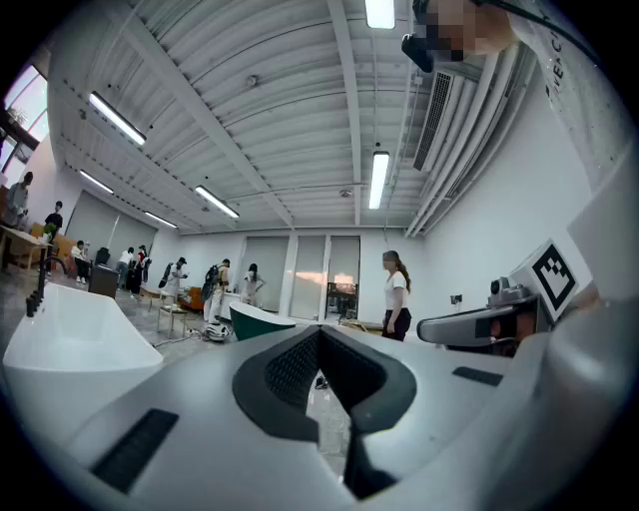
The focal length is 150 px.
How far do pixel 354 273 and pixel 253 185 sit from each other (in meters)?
2.977

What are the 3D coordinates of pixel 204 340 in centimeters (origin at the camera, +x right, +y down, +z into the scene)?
(-186.0, 144.4, 193.0)

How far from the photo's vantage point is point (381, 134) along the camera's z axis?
5.104 feet

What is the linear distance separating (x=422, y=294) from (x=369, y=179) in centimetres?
280.9

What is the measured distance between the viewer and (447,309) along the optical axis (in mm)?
2187

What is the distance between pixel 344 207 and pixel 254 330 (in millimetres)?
3037

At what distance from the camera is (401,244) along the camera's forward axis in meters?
3.455

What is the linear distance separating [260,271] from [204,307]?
69.75 inches

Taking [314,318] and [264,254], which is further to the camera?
[264,254]

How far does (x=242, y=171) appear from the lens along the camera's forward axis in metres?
2.067

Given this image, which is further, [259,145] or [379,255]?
[379,255]

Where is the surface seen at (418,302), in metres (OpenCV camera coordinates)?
(2.352, 1.140, 2.991)

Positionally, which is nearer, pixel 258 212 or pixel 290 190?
pixel 290 190

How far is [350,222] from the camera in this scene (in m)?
3.692

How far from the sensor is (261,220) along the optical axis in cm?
418.5

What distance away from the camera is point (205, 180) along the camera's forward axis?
2.522 m

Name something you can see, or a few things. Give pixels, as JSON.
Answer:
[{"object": "white ribbed ceiling", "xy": [279, 111]}]

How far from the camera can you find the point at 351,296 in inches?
138.50
